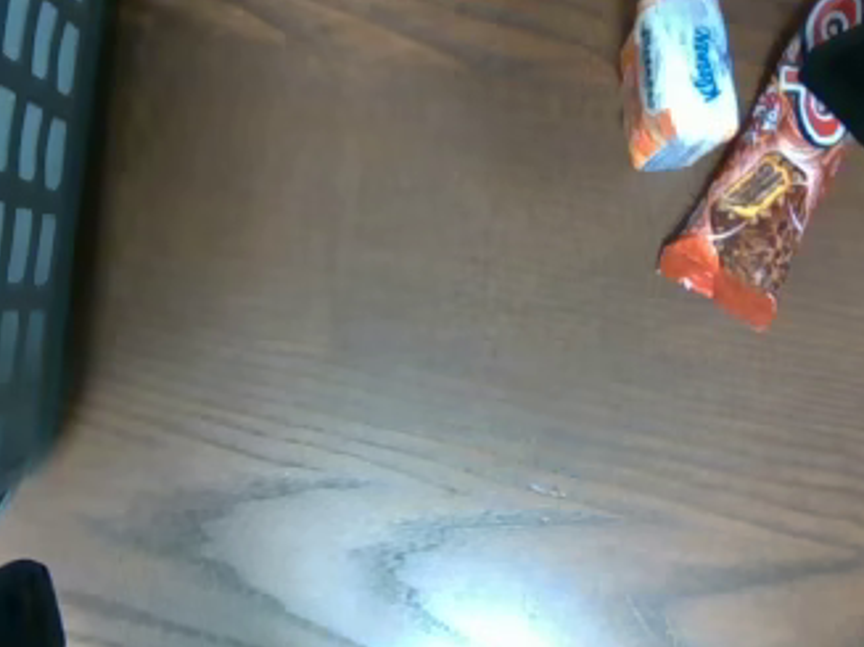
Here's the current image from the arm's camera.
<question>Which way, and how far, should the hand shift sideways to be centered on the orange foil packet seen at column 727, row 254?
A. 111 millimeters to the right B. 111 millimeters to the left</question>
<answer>A. 111 millimeters to the right</answer>
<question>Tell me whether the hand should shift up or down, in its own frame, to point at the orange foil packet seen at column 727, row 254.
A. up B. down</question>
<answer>B. down</answer>
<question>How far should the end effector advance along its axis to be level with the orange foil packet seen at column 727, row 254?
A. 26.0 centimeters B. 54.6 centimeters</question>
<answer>A. 26.0 centimeters</answer>
